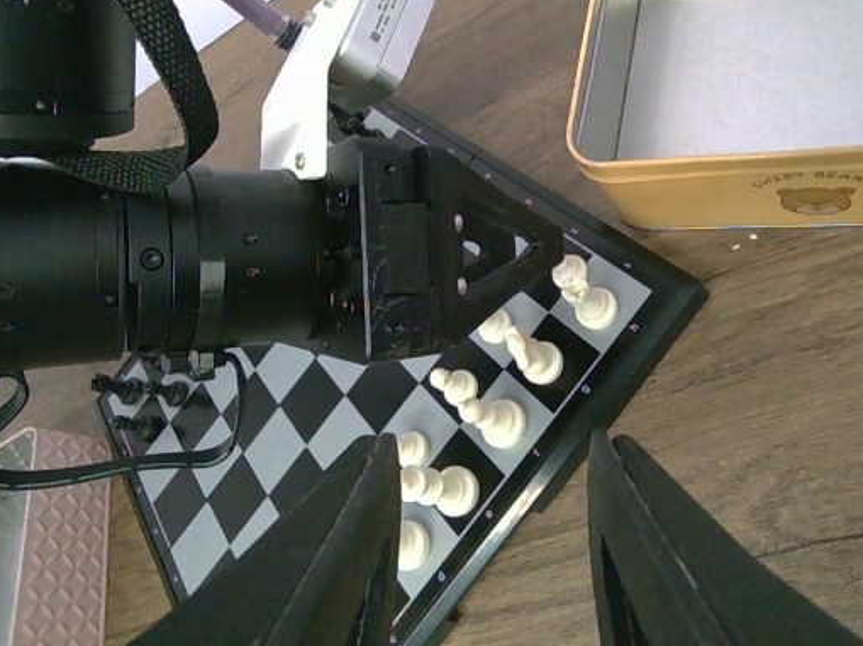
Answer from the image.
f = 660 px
**Question:** fingertips—the board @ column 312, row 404 distance?
**Answer:** 0.26 metres.

